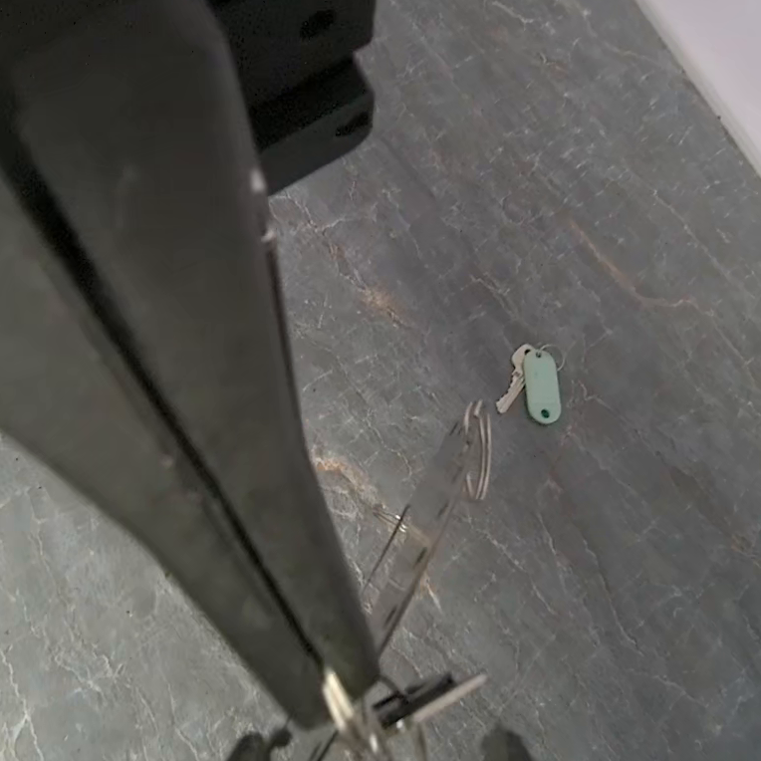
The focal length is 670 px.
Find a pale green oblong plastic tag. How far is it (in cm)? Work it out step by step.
Position in the image: (540, 372)
Edge pixels: (539, 350), (544, 424)
Size in the image = sqrt((544 - 539)**2 + (424 - 350)**2) = 74 px
Physical size ~ 4.7 cm
Distance = focal length * physical size / size in the image = 670 * 4.7 / 74 = 42.6 cm
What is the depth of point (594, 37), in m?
0.590
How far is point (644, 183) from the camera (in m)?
0.531
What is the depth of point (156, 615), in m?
0.347
